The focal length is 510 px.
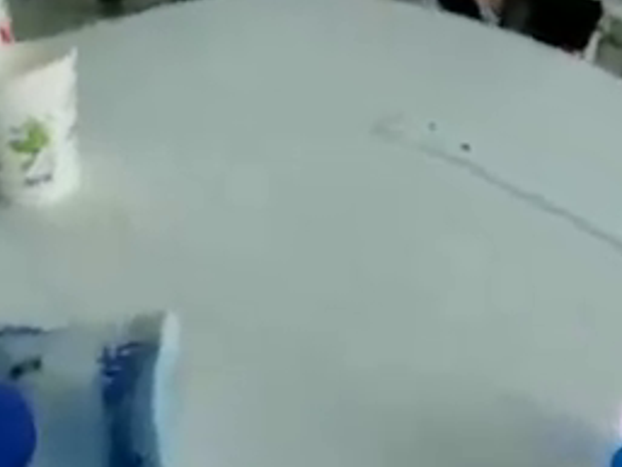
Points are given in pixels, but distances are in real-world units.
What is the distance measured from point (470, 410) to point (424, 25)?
69.1 centimetres

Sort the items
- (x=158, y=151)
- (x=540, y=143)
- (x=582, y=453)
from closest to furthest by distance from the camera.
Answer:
(x=582, y=453) < (x=158, y=151) < (x=540, y=143)

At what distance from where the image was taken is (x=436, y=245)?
0.265 m

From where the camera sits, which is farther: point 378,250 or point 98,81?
point 98,81

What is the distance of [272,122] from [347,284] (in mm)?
175

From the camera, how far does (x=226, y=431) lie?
0.161 metres

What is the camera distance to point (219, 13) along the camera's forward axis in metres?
0.679

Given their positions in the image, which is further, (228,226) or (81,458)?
(228,226)

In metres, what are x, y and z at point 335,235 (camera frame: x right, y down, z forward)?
(0.012, 0.001, 0.260)

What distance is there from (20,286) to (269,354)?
0.116 meters

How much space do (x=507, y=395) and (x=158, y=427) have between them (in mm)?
137

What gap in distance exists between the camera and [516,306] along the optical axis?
235mm

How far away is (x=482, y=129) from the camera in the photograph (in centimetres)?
40.9

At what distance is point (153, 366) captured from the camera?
147mm

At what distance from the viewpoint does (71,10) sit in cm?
391.3

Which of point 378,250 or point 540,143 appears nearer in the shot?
point 378,250

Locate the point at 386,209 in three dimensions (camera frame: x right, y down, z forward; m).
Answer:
(0.042, -0.014, 0.286)

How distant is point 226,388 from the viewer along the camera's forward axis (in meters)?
0.175

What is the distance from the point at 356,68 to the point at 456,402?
15.14 inches

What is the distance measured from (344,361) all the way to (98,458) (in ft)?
0.323

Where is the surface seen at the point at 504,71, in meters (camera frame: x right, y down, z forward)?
(0.249, -0.197, 0.584)

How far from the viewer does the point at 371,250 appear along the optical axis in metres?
0.253

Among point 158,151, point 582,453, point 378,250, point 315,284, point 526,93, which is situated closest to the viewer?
point 582,453
